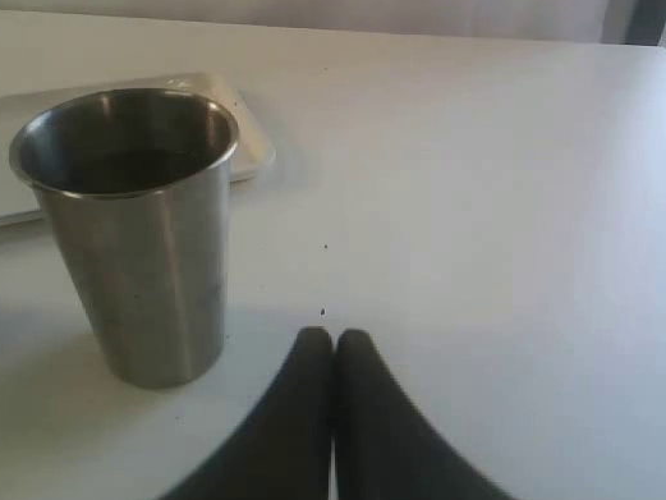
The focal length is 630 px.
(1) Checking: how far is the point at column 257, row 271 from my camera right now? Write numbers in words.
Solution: Thirty-eight centimetres.
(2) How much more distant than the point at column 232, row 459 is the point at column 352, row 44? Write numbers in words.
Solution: Sixty-one centimetres.
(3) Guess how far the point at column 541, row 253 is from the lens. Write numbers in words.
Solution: Forty centimetres.
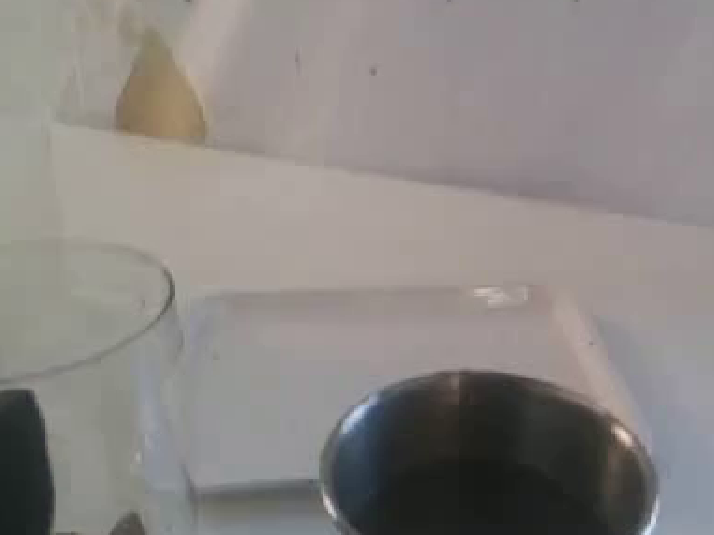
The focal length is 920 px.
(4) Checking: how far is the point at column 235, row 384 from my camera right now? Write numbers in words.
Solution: Forty-nine centimetres.
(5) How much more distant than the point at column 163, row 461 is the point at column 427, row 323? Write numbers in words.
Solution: Twenty-three centimetres.
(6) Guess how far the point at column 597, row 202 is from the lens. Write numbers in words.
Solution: Seventy-one centimetres.
